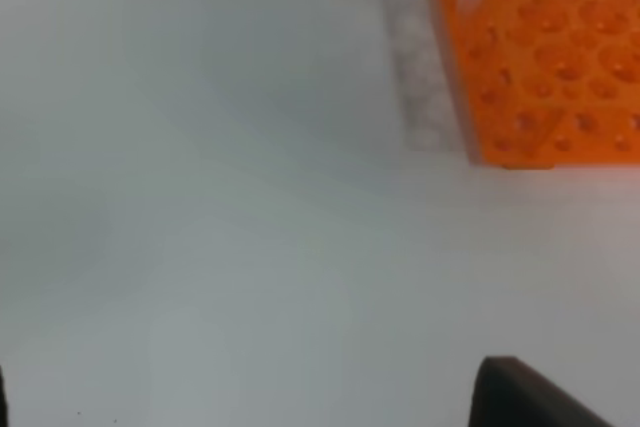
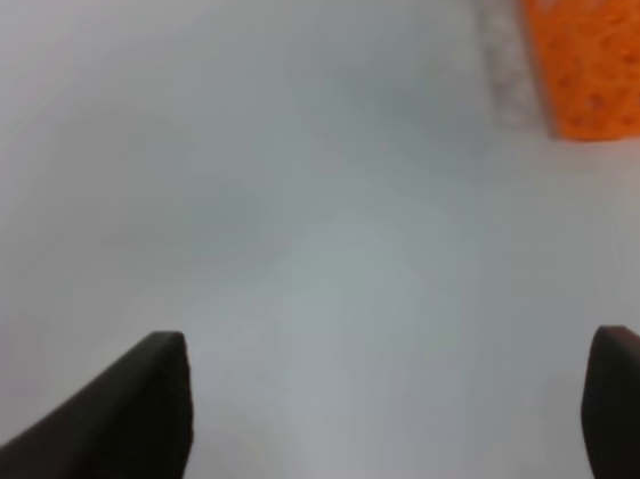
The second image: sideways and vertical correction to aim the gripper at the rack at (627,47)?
right: 15 centimetres, up: 0 centimetres
